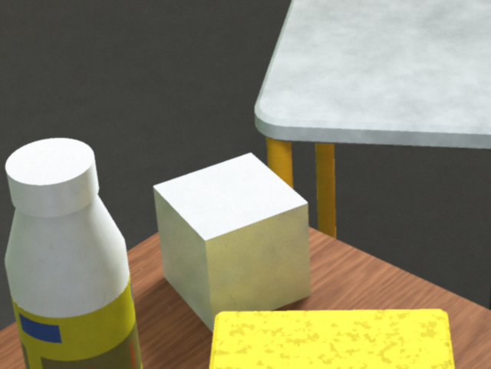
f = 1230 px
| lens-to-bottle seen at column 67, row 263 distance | 42.1 centimeters |
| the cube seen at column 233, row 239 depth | 51.5 centimeters |
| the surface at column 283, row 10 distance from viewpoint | 271.2 centimeters |
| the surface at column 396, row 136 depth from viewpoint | 136.0 centimeters |
